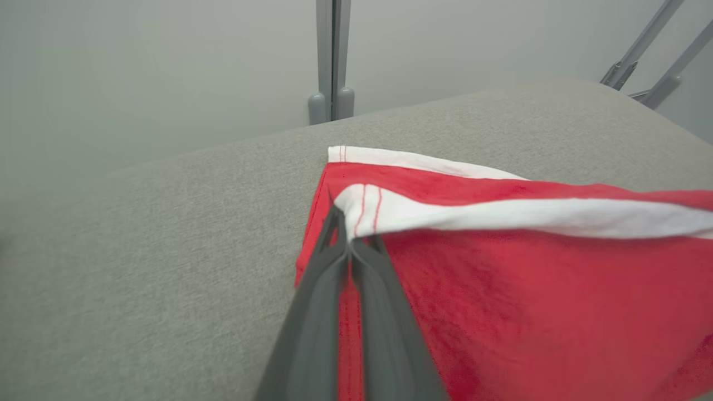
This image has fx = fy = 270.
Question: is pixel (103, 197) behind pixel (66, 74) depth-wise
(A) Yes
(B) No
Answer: B

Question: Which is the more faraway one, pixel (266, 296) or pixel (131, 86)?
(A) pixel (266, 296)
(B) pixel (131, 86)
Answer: B

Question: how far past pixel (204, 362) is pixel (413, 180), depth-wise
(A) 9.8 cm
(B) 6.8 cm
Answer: A

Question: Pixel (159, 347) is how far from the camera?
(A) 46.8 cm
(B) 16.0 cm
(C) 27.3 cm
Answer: B

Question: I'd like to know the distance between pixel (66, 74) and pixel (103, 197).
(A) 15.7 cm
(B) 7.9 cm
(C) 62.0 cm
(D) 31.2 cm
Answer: D

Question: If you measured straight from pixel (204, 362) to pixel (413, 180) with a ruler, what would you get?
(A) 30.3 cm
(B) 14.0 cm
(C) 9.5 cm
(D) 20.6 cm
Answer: D

